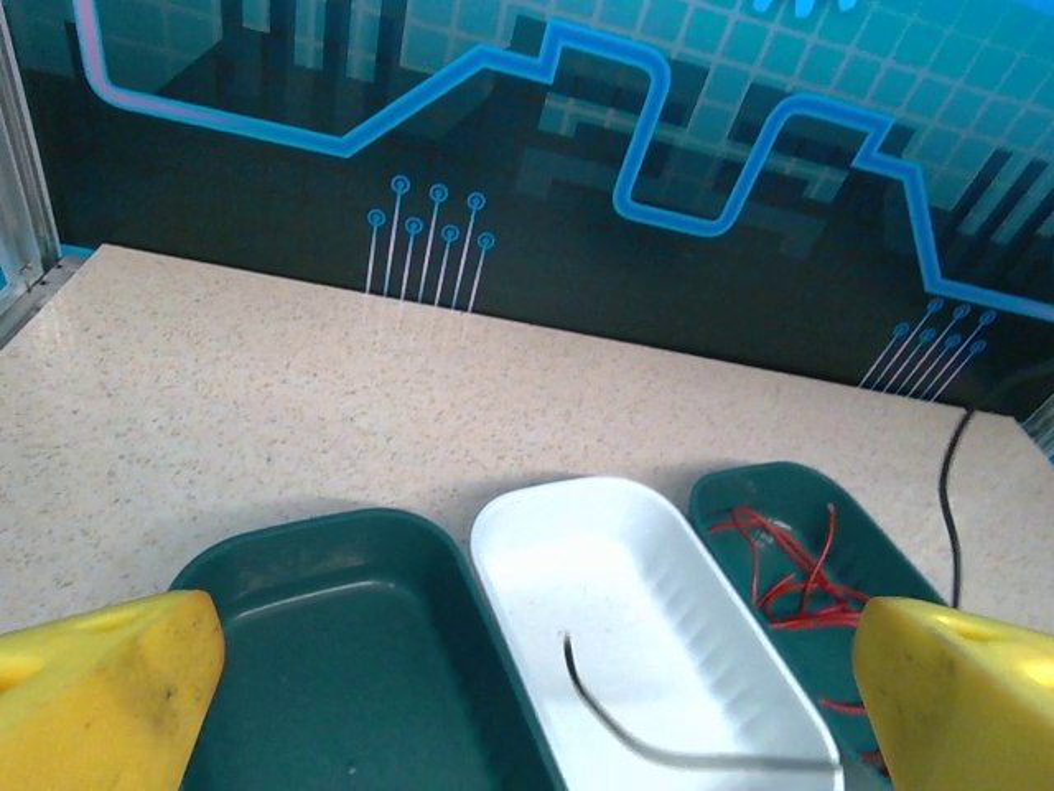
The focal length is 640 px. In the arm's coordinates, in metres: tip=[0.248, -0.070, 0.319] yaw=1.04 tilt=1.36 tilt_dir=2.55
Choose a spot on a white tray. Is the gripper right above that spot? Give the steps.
White tray: pixel (595, 561)
Going straight down, the gripper lands: below the image
Error right in the image ≈ 0.133 m
Error up in the image ≈ 0.247 m
Image right, in the arm's axes = (cos(yaw), sin(yaw)) = (cos(1.04), sin(1.04)) = (0.506, 0.862)
Image up, in the arm's axes = (-sin(yaw), cos(yaw)) = (-0.862, 0.506)
Move = error right * image right + error up * image up = 0.133 * (0.506, 0.862) + 0.247 * (-0.862, 0.506) = (-0.146, 0.240) m
Target = tip + move = (0.248, -0.070) + (-0.146, 0.240) = (0.102, 0.170) m
Distance to move = sqrt((-0.146)^2 + 0.240^2) = 0.281 m
Lined up (within 0.02 m)? 0.281 >= 0.02, so no
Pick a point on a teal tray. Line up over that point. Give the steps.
Teal tray: pixel (371, 676)
Going straight down, the gripper lands: below the image
Error right in the image ≈ -0.015 m
Error up in the image ≈ 0.136 m
Image right, in the arm's axes = (cos(yaw), sin(yaw)) = (cos(1.04), sin(1.04)) = (0.506, 0.862)
Image up, in the arm's axes = (-sin(yaw), cos(yaw)) = (-0.862, 0.506)
Move = error right * image right + error up * image up = -0.015 * (0.506, 0.862) + 0.136 * (-0.862, 0.506) = (-0.125, 0.056) m
Target = tip + move = (0.248, -0.070) + (-0.125, 0.056) = (0.123, -0.014) m
Distance to move = sqrt((-0.125)^2 + 0.056^2) = 0.137 m
Already lined up (within 0.02 m)? 0.137 >= 0.02, so no
